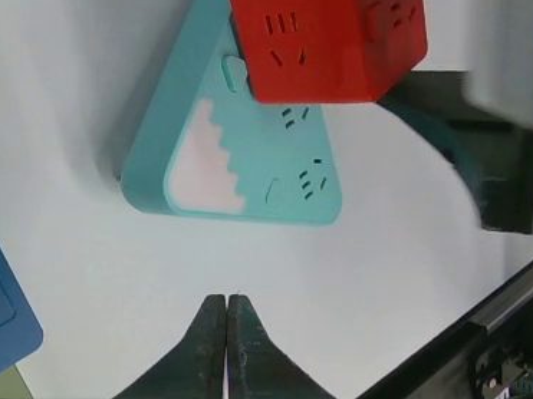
If a strip of tape covers one side edge of the picture far enough to hide the red socket cube at (x=328, y=7) but not the teal power strip, which edge is it on: left or right? Answer: Right.
Scanning the photo from left to right, which object comes up first: the red socket cube at (x=328, y=7) or the teal power strip? Answer: The teal power strip.
